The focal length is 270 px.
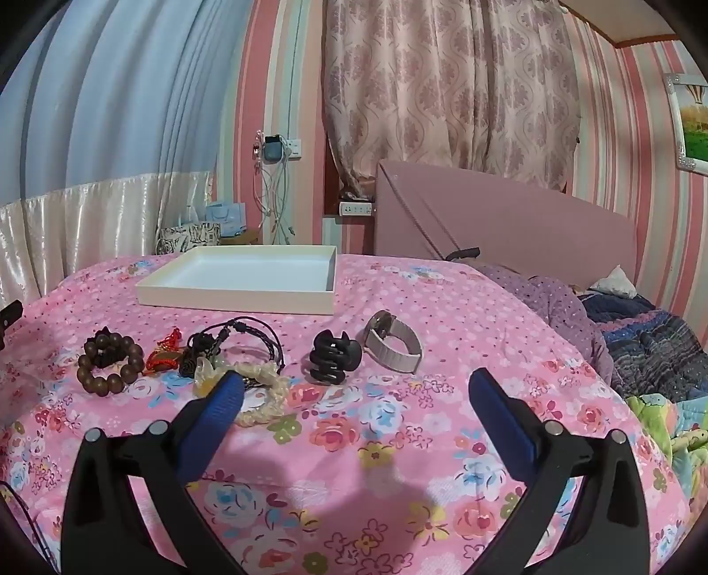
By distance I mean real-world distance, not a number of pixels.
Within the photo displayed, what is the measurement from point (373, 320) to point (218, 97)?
1307mm

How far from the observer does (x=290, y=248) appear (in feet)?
1.82

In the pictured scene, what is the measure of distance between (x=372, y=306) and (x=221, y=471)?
278mm

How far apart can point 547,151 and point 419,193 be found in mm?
822

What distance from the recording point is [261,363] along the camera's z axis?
0.25 metres

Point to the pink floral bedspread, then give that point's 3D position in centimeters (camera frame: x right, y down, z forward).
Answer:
(398, 442), at (3.2, 11.0, 17.3)

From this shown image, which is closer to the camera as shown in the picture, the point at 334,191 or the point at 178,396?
the point at 178,396

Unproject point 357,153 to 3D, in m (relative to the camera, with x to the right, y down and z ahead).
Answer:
(0.009, -0.606, 1.097)

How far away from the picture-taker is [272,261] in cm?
56.0

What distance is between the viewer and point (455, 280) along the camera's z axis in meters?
0.50

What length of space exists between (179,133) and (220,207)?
1.380ft

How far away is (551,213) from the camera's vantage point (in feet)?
3.66

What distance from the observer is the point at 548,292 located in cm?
79.6

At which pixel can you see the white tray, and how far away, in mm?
(239, 301), 345 mm

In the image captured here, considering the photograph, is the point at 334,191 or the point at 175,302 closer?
the point at 175,302

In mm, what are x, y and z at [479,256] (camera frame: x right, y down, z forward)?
(565, -153, 1141)

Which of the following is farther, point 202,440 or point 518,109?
point 518,109

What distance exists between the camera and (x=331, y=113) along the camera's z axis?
96.3cm

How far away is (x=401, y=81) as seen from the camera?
0.94 metres
